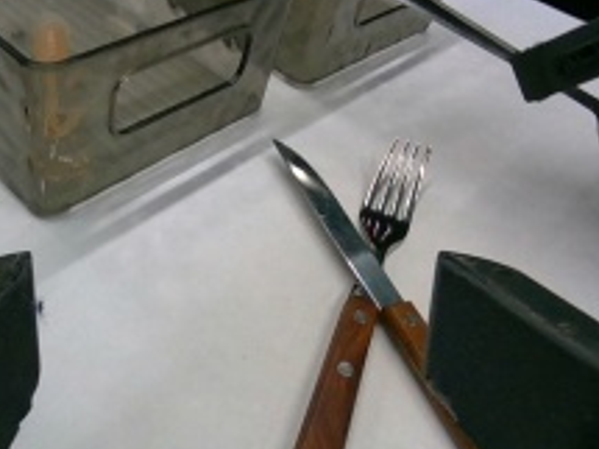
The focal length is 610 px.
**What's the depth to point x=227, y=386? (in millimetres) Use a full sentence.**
The range from the camera to point x=227, y=386 is 218 mm.

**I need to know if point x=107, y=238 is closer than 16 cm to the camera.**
No.

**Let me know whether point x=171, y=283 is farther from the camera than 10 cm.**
Yes.

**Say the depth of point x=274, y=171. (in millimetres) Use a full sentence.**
Looking through the camera, point x=274, y=171 is about 310 mm away.

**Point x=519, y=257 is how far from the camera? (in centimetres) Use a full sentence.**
Seen from the camera, point x=519, y=257 lies at a depth of 31.4 cm.

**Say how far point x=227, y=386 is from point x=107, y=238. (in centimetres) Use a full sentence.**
The distance of point x=227, y=386 from point x=107, y=238 is about 8.3 cm.

